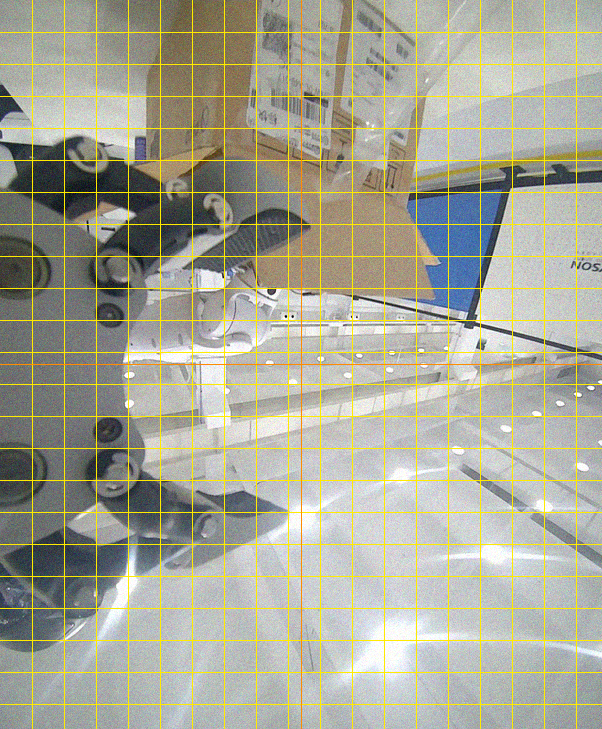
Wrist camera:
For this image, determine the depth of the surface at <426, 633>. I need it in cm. 299 centimeters
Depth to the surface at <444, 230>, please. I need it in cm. 232 centimeters
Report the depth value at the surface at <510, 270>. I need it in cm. 193 centimeters
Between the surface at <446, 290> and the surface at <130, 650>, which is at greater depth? the surface at <130, 650>
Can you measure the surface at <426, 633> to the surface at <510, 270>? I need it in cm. 398 centimeters
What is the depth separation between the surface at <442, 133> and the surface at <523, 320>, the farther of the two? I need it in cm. 33 centimeters
